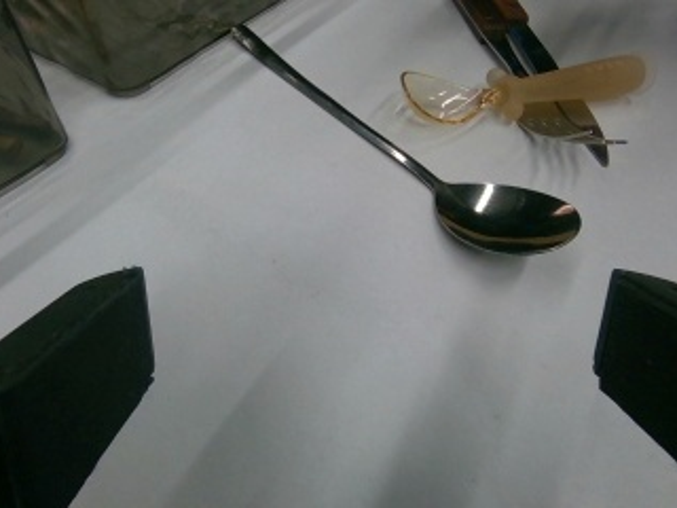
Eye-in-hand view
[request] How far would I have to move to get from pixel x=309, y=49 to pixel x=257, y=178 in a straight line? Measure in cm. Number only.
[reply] 9.3
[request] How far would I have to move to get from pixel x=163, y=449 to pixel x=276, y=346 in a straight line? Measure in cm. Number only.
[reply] 4.0
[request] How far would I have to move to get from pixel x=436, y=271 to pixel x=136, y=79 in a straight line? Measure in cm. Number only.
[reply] 14.7
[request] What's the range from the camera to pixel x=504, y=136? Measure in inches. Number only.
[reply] 8.1
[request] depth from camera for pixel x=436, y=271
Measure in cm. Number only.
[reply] 15.8
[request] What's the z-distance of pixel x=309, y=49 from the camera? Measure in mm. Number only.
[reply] 230
